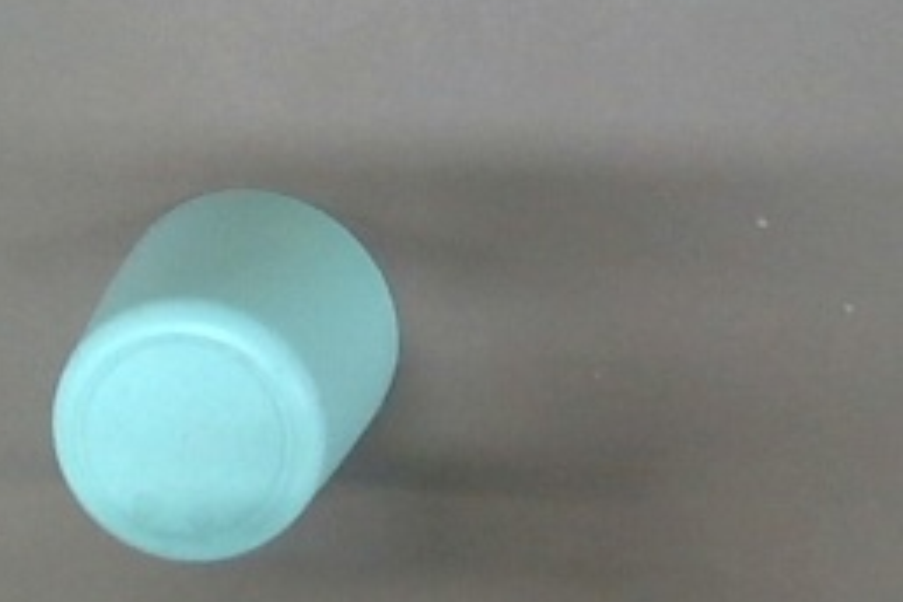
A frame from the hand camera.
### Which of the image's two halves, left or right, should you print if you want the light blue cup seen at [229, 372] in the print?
Left

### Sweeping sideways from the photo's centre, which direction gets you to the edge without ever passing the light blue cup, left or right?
Right

